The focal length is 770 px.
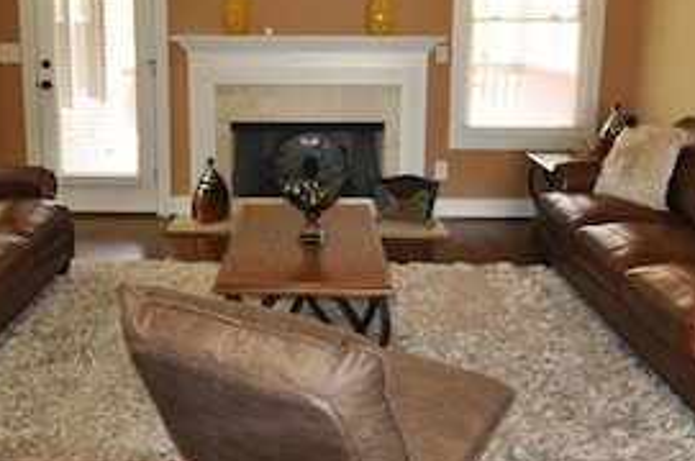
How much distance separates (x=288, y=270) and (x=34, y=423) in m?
1.06

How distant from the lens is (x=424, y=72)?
538 centimetres

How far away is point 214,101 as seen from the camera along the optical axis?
5338 mm

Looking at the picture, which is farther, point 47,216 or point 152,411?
point 47,216

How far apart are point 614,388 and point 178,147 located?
11.4ft

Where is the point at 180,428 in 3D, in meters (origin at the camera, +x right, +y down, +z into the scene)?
(-0.39, 0.45, 1.81)

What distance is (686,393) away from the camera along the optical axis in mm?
2822

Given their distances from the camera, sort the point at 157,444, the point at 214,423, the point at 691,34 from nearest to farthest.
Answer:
the point at 214,423
the point at 157,444
the point at 691,34

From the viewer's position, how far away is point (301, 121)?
5438 millimetres

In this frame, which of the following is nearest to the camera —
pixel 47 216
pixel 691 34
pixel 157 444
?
pixel 157 444

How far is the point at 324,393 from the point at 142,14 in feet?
14.4

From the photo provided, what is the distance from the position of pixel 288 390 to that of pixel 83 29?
14.7 feet

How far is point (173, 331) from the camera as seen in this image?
157 cm

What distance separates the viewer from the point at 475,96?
5.53 meters

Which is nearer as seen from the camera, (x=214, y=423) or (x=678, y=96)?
(x=214, y=423)

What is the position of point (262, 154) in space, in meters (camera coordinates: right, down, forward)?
(-0.63, -0.57, 5.56)

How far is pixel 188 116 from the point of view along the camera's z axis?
5.39 m

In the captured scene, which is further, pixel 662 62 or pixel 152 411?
pixel 662 62

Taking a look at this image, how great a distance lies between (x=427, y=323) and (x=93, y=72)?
314 centimetres

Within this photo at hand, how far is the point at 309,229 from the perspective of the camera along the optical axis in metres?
3.39

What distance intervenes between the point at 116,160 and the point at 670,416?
402 centimetres

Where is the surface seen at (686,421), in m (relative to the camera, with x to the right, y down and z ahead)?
(1.20, 0.67, 2.89)

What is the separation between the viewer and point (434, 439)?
1867 mm
